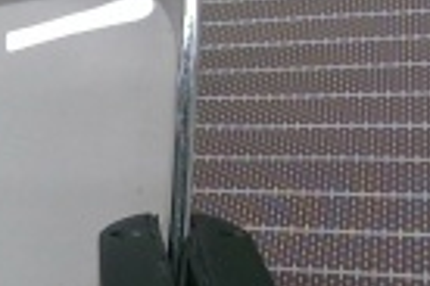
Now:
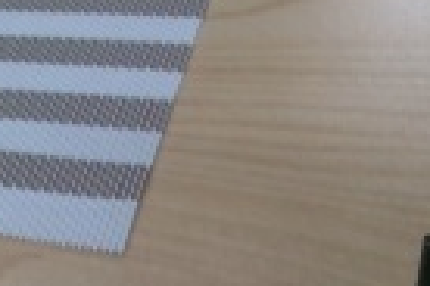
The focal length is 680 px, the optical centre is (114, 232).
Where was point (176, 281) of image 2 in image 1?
out of view
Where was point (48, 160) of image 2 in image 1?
out of view
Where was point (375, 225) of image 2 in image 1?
out of view
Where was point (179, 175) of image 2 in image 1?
out of view
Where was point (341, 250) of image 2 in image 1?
out of view
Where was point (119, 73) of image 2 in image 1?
out of view
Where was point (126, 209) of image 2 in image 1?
out of view
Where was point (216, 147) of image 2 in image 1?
out of view
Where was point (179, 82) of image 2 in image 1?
out of view
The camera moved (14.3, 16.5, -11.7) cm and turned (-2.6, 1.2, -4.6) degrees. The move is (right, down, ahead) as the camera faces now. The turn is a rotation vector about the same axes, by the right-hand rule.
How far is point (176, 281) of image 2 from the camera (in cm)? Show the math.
In image 1: out of view, so can't triangulate
Depth by eye ~ 15.1 cm
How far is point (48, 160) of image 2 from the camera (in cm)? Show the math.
In image 1: out of view, so can't triangulate
Depth by eye ~ 17.9 cm
